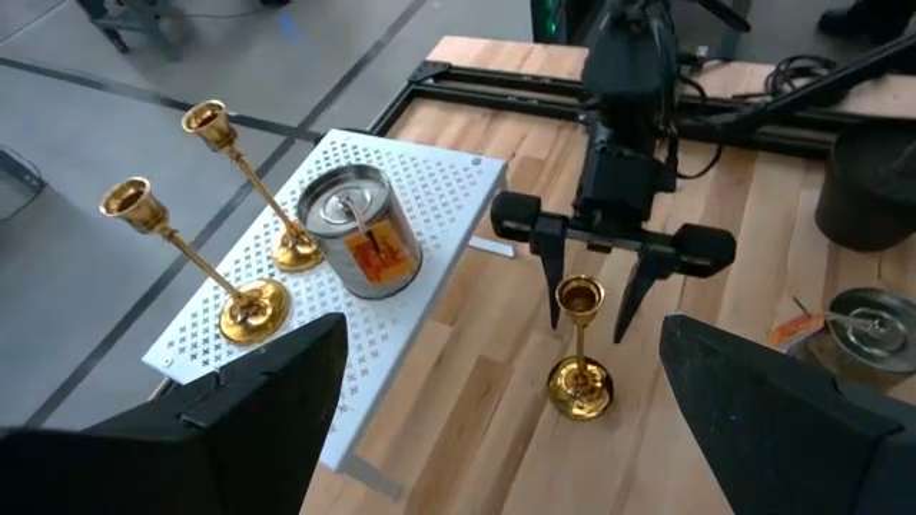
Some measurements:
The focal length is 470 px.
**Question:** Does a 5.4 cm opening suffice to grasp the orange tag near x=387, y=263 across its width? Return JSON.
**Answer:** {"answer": true}

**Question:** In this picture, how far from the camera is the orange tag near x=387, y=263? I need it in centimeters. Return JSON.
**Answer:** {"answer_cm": 34.9}

